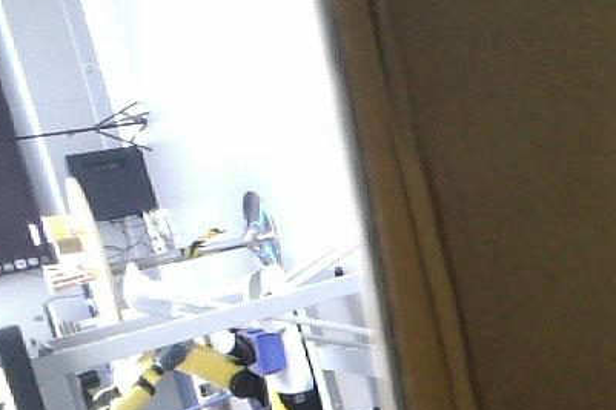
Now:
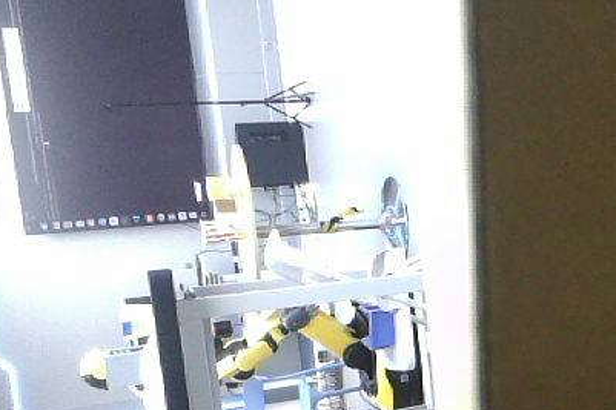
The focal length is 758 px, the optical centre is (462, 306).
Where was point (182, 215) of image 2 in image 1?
[20, 263]
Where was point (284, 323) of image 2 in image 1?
[158, 362]
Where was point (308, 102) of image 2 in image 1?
[143, 123]
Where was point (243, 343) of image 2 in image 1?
[114, 391]
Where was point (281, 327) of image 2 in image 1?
[156, 368]
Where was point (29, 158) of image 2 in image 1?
out of view
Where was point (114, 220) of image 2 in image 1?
out of view
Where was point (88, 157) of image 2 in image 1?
out of view
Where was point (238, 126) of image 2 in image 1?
[69, 158]
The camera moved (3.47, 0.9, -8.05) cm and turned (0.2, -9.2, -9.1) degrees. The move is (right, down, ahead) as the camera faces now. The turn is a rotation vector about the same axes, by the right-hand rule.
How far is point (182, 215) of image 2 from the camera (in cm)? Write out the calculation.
Same point in image 1: (20, 263)
Lens distortion: small
With the camera's turn undone = (20, 263) rotated by (-0.2, 9.2, 9.1) degrees = (181, 214)
Disparity in x = 181 − 182 = -1 px, too small to triangulate
Depth by eye ≈ 533.6 cm
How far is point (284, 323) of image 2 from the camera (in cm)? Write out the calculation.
Same point in image 1: (158, 362)
Lens distortion: small
With the camera's turn undone = (158, 362) rotated by (-0.2, 9.2, 9.1) degrees = (286, 325)
Disparity in x = 286 − 284 = 2 px, too small to triangulate
Depth by eye ≈ 400.3 cm
